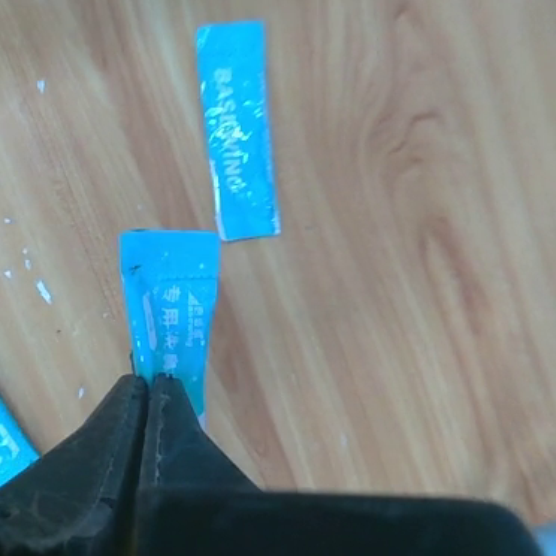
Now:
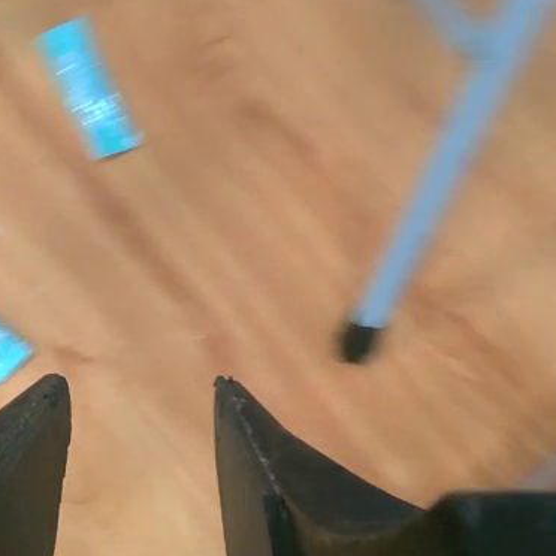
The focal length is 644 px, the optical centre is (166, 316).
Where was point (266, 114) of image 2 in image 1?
[448, 240]
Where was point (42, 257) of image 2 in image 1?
[103, 349]
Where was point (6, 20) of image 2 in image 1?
out of view
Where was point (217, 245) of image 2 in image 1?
[329, 396]
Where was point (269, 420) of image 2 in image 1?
on the gripper
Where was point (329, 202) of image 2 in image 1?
[480, 379]
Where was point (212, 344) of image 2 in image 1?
hidden
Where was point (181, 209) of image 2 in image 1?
[301, 336]
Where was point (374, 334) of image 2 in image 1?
out of view
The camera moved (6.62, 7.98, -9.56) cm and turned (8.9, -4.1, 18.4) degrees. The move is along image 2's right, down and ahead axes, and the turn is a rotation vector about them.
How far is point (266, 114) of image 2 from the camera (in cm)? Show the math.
Same point in image 1: (448, 240)
Lens distortion: small
Corrected for the turn = (448, 240) rotated by (-8.9, 4.1, -18.4) degrees = (475, 244)
Shift in x = 475 - 266 = 209 px
Pixels from centre = 475 - 166 = 309 px
Depth = (focal length · move right - pixels from centre · move ahead) / shift = (644 · 6.62 - 309 · (-9.56)) / 209 = (4263.28 - (-2954.04)) / 209 = 7217.32 / 209 = 34.5 cm
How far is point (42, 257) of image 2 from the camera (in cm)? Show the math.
Same point in image 1: (103, 349)
Lens distortion: small
Corrected for the turn = (103, 349) rotated by (-8.9, 4.1, -18.4) degrees = (178, 460)
Shift in y = 460 - 257 = 203 px
Pixels from centre = 460 - 316 = 144 px
Depth = (focal length · move down - pixels from centre · move ahead) / shift = (644 · 7.98 - 144 · (-9.56)) / 203 = (5139.12 - (-1376.64)) / 203 = 6515.76 / 203 = 32.1 cm
